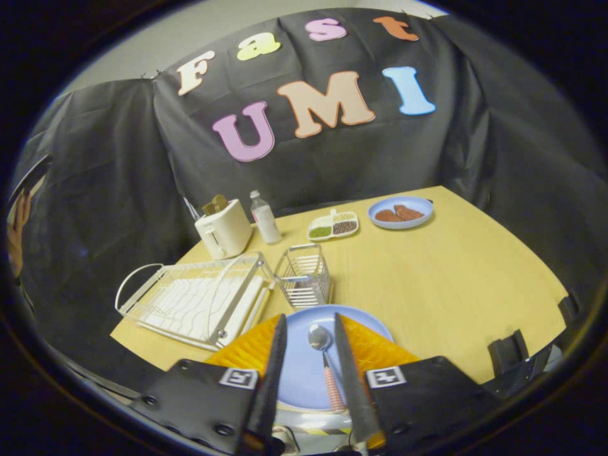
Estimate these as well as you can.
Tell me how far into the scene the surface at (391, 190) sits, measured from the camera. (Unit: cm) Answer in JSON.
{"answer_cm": 83.5}
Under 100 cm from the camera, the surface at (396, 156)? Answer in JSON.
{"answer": true}
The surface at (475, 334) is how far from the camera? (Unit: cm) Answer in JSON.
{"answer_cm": 19.7}
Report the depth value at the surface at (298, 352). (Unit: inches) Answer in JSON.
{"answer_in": 11.1}
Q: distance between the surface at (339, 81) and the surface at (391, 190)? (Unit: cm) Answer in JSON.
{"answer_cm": 60.8}
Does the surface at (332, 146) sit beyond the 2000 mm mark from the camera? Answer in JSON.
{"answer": false}
